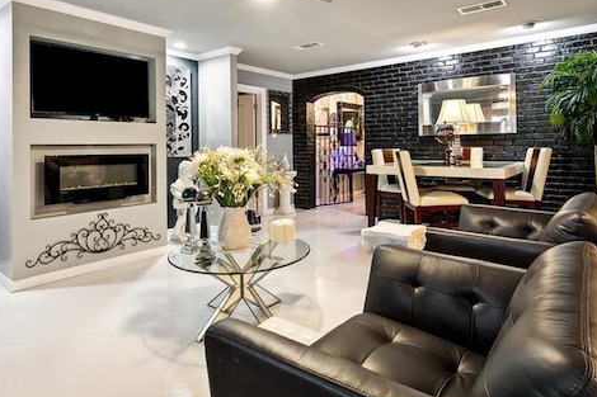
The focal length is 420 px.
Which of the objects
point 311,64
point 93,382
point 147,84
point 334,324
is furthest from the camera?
point 311,64

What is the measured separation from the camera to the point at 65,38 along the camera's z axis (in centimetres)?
364

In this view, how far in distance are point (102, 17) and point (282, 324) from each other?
11.6 ft

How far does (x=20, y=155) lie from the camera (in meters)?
3.43

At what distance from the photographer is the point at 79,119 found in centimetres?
381

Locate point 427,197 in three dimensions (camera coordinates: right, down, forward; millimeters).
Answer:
(1338, -20, 4332)

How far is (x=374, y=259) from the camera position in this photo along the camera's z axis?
6.38ft

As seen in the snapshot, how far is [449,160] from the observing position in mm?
4734

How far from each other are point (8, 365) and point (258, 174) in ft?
5.56

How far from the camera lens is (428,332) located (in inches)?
67.7

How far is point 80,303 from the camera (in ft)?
10.3

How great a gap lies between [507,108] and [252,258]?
13.6 ft

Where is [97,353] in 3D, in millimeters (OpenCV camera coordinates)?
(-1130, 864, 2409)

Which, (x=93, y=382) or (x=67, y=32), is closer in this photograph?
(x=93, y=382)

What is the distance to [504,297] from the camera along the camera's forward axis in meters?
1.59

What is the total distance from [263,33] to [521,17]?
2.70 m

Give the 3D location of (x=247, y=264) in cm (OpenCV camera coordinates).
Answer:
(-30, 38, 248)

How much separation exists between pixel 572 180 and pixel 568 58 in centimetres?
138

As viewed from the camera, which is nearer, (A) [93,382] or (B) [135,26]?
(A) [93,382]

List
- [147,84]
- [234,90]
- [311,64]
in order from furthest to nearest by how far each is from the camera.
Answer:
[311,64] → [234,90] → [147,84]

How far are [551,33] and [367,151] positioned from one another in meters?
2.86

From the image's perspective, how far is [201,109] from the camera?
222 inches

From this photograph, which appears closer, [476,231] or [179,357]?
[179,357]
